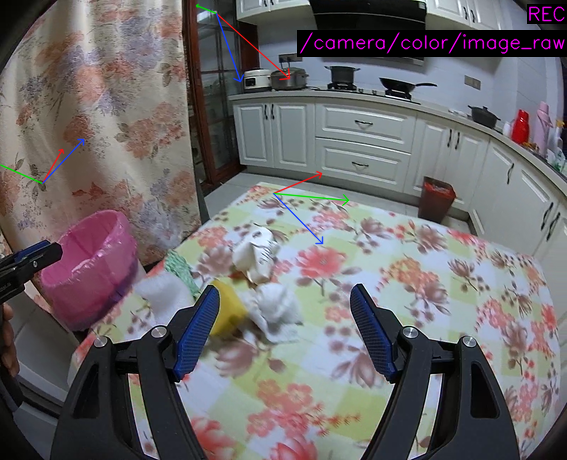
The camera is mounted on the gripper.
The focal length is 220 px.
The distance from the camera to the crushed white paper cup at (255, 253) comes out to 293 millimetres.
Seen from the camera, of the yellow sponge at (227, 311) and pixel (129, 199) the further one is pixel (129, 199).
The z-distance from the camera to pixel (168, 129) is 517 millimetres.
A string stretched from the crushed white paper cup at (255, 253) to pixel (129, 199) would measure 393 millimetres.
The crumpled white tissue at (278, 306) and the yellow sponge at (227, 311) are 58 millimetres apart.
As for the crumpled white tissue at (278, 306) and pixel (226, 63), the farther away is pixel (226, 63).
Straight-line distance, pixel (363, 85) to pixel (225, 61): 1321 millimetres.
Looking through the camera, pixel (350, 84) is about 1353 millimetres away.
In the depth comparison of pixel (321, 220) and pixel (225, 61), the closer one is pixel (321, 220).
